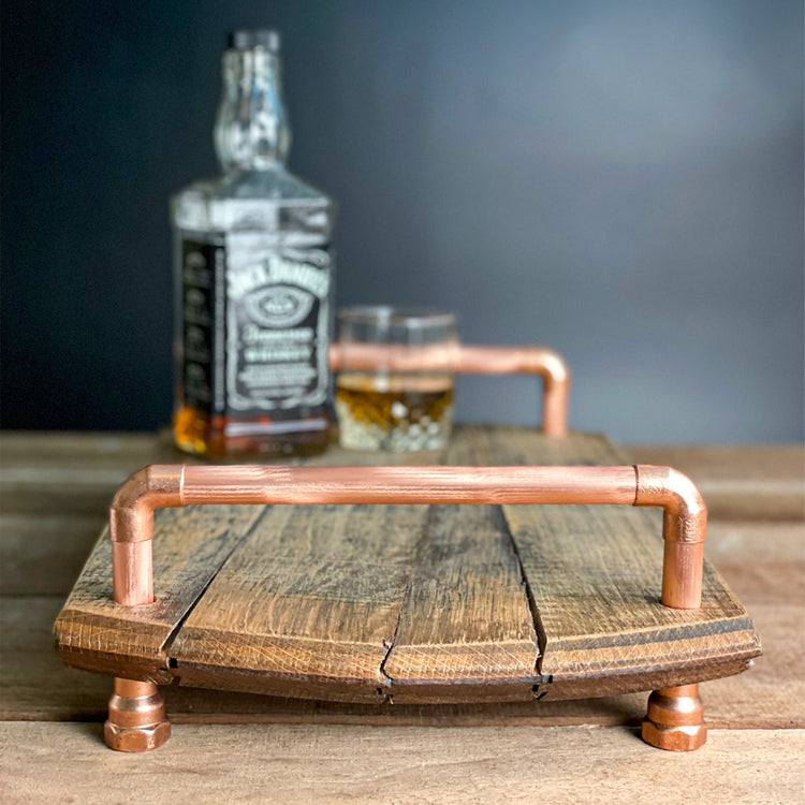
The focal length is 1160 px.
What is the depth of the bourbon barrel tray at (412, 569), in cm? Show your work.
Opposite edges: (52, 626), (753, 626)
True size ≈ 37.4 cm
Size in pixels = 753 − 52 = 701 px
Depth = focal length × true size ÷ size in pixels = 1160 × 37.4 ÷ 701 = 61.9 cm
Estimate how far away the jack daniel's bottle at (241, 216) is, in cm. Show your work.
Opposite edges: (252, 31), (252, 454)
True size ≈ 36.5 cm
Size in pixels = 454 − 31 = 423 px
Depth = focal length × true size ÷ size in pixels = 1160 × 36.5 ÷ 423 = 100.1 cm
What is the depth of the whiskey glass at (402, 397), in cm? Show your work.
Opposite edges: (395, 307), (395, 453)
True size ≈ 13.1 cm
Size in pixels = 453 − 307 = 146 px
Depth = focal length × true size ÷ size in pixels = 1160 × 13.1 ÷ 146 = 104.1 cm
